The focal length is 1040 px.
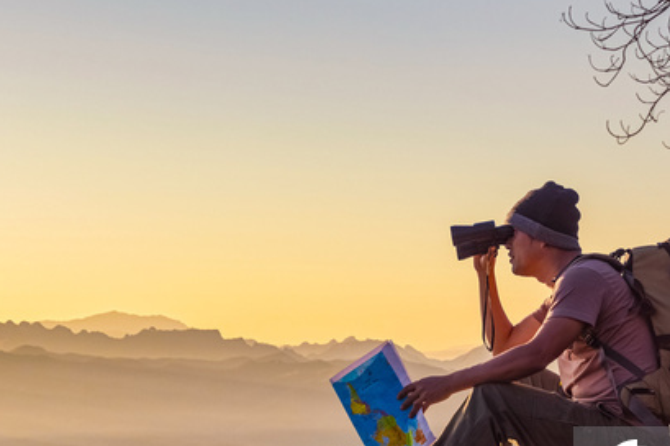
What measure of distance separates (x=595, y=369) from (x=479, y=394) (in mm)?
731

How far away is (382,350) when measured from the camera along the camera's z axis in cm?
585

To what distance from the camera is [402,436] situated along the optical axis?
584 cm

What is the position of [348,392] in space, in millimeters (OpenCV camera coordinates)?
(73, 948, 5830)

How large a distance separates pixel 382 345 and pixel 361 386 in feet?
0.86

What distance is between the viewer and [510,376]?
546 cm

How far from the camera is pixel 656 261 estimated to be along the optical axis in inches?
232

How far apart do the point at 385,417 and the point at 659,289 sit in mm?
1668

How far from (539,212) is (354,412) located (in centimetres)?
155

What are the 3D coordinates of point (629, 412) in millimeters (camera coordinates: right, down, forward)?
(1576, 1012, 5605)

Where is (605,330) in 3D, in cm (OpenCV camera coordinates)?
(146, 58, 568)

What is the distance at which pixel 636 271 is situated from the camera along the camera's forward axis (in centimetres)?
584

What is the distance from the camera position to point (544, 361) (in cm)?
547

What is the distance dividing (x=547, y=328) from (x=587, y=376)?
1.82 ft

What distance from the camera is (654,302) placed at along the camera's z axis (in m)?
5.73

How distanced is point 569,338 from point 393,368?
1001mm

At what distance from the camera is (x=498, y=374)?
5.47 metres

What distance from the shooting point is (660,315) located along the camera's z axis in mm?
5672
